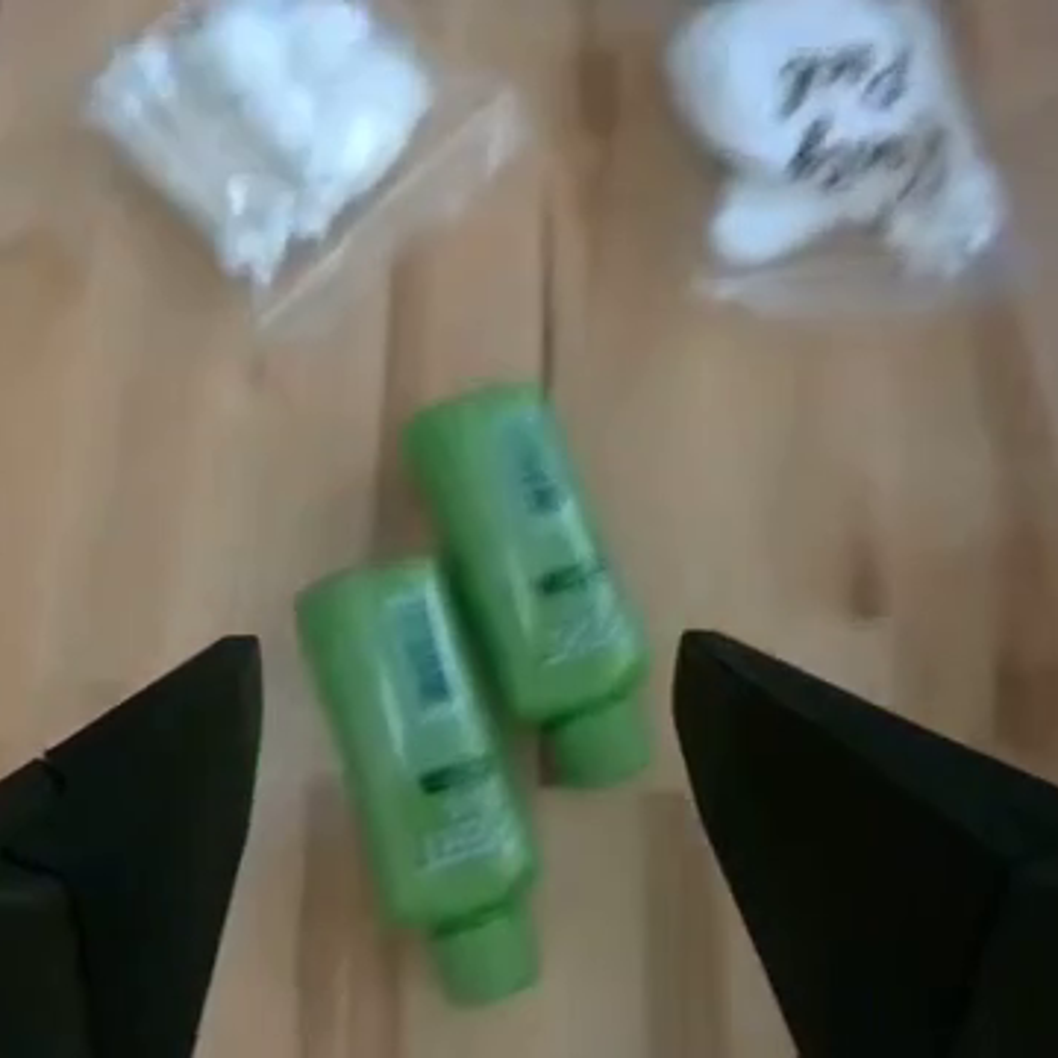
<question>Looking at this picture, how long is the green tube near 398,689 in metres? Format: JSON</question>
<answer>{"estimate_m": 0.098}</answer>
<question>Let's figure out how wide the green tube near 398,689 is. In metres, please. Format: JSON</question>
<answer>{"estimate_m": 0.034}</answer>
